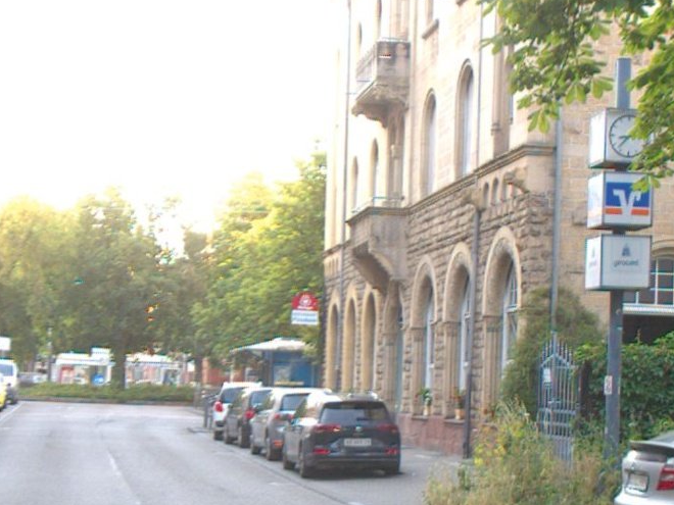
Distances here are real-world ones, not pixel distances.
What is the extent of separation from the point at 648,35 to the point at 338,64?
38.7 meters

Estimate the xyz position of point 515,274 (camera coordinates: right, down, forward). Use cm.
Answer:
(333, 41, 3137)

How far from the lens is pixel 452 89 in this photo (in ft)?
116

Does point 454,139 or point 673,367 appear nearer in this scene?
point 673,367

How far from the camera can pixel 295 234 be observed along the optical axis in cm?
6941

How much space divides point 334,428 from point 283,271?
40335mm

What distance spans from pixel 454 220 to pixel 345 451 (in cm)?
806

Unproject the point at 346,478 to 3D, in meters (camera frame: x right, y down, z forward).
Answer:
(0.16, 3.65, 27.83)

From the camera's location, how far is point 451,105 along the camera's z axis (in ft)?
116

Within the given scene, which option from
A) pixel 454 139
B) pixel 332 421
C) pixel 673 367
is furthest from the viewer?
pixel 454 139

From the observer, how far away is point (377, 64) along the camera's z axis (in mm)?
39448

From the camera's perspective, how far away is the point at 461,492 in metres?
19.2

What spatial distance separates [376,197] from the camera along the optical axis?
44719 mm

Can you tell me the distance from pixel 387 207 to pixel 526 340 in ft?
35.8

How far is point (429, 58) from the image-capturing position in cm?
3776

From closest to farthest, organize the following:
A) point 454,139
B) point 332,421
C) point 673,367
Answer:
point 673,367 < point 332,421 < point 454,139

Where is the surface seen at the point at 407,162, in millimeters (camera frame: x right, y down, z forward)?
(1660, -2010, 39404)

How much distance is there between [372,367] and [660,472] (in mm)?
30566

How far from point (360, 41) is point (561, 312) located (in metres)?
20.6

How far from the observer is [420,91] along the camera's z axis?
38701 mm

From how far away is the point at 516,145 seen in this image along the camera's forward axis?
2993 cm
